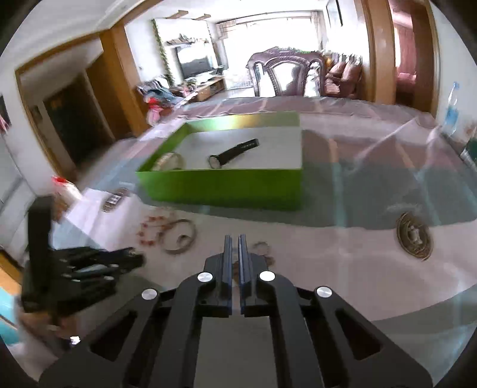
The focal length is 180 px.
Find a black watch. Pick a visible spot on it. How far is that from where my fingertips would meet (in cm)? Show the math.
Where the fingertips would meet: pixel (237, 244), depth ≈ 12.9 cm
Black watch: pixel (234, 152), depth ≈ 36.9 cm
Ahead = object depth − fingertip depth = 36.9 − 12.9 = 24.0 cm
Right of the fingertips ≈ -0.4 cm
Down from the fingertips ≈ -12.1 cm
Straight-line distance = √(ahead² + right² + down²) = √(24.0² + (-0.4)² + (-12.1)²) = 26.9 cm
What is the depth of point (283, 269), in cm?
19.8
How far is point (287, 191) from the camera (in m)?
0.233
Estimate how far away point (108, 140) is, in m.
3.430
